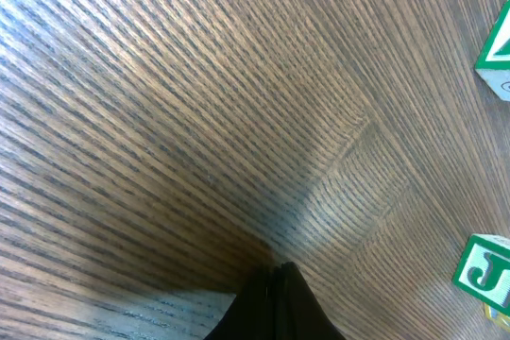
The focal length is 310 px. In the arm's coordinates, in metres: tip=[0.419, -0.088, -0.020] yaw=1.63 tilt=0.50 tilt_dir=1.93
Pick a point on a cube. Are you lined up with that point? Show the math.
Cube: at (505, 272)
Going straight down, the gripper lands at: (268, 273)
Error right in the image: about 0.117 m
Error up in the image: about -0.027 m
Image right, in the arm's axes = (cos(yaw), sin(yaw)) = (cos(1.63), sin(1.63)) = (-0.059, 0.998)
Image up, in the arm's axes = (-sin(yaw), cos(yaw)) = (-0.998, -0.059)
Move = error right * image right + error up * image up = 0.117 * (-0.059, 0.998) + (-0.027) * (-0.998, -0.059) = (0.020, 0.118) m
New position = tip + move = (0.419, -0.088) + (0.020, 0.118) = (0.439, 0.030) m
Length of the move = sqrt(0.020^2 + 0.118^2) = 0.120 m
Lined up (within 0.02 m)? 0.120 >= 0.02, so no
